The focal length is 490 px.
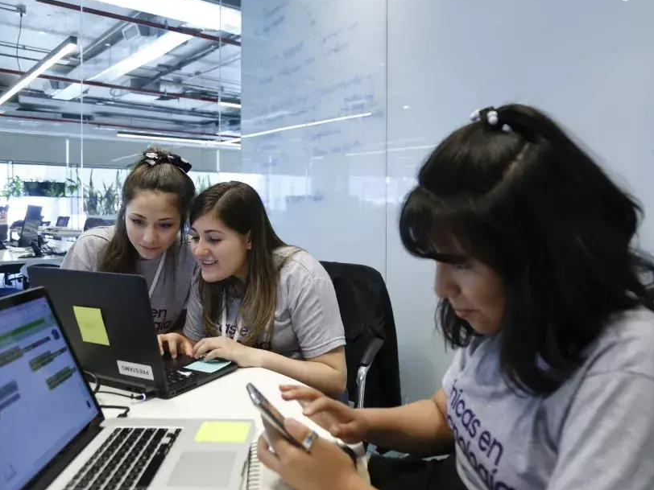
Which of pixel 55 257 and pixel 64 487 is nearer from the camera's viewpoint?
pixel 64 487

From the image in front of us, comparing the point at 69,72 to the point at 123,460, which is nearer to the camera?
the point at 123,460

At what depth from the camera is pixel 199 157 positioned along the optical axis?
937 cm

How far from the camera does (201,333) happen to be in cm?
173

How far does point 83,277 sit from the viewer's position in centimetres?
119

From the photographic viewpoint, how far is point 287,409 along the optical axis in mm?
1131

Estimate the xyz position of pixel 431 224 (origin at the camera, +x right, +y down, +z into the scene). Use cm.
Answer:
(16, -3, 76)

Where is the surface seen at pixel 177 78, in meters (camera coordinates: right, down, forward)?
(-2.05, -2.28, 6.71)

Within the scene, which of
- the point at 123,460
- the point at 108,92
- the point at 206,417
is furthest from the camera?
the point at 108,92

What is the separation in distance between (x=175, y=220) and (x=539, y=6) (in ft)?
4.86

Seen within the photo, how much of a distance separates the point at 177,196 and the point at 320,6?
1509 millimetres

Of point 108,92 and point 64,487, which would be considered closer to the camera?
point 64,487

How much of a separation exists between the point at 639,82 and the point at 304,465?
1433 mm

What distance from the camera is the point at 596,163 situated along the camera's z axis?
73cm

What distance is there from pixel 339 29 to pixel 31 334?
7.22ft

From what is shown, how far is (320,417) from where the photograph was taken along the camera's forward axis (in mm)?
1009

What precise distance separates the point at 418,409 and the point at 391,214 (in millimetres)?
1292

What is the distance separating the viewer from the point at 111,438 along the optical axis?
95 centimetres

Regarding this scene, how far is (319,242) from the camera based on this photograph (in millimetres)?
2761

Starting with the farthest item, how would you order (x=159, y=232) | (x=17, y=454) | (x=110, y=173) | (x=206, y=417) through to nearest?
(x=110, y=173), (x=159, y=232), (x=206, y=417), (x=17, y=454)

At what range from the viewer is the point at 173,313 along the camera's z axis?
1875mm

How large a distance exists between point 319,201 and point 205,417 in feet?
5.79

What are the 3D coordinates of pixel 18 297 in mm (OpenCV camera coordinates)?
(-536, 91, 850)
